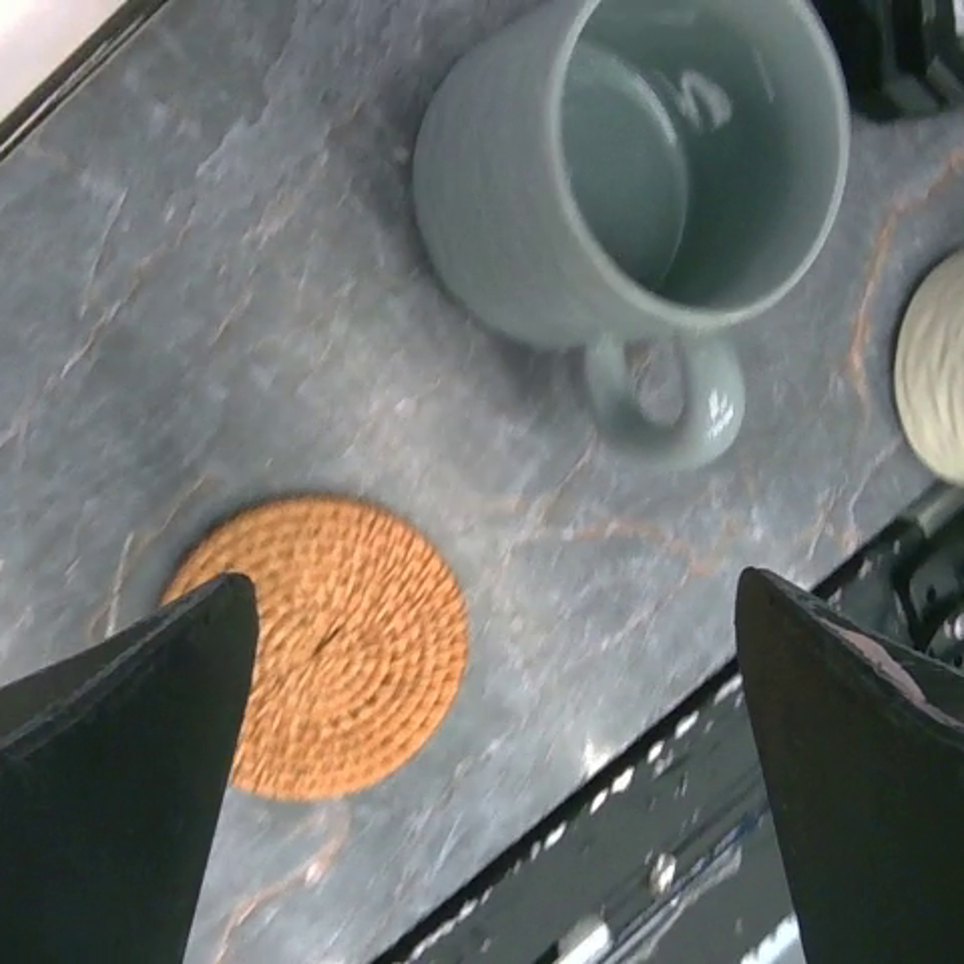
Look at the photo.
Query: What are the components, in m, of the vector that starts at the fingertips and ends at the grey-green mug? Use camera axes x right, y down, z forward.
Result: (0.045, -0.130, 0.144)
